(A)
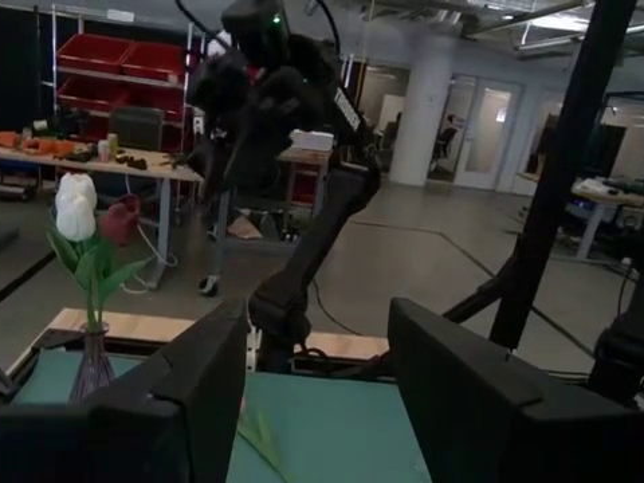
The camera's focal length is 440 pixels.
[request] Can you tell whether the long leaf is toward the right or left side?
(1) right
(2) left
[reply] 2
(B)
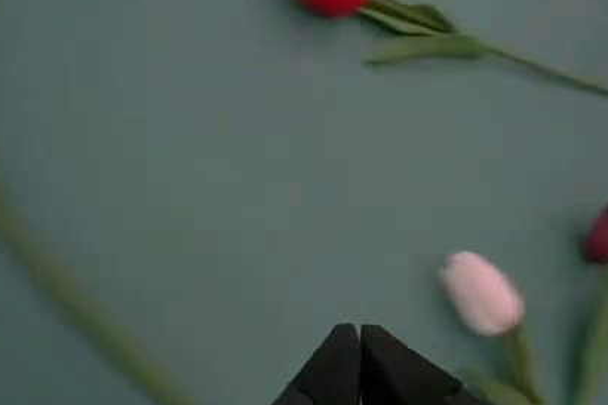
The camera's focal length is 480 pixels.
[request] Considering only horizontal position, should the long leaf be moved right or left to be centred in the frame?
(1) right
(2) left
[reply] 2
